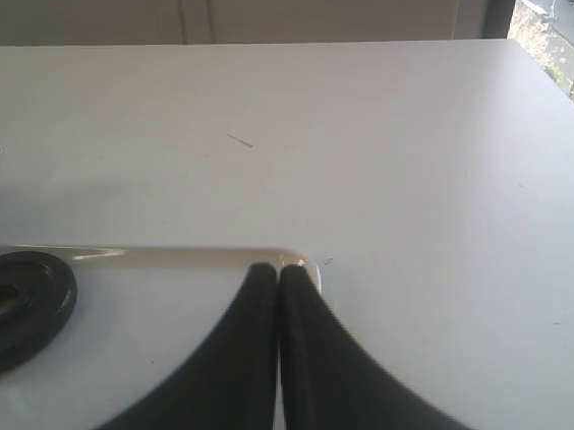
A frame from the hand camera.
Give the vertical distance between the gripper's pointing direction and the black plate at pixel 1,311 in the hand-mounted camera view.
down 13.8 cm

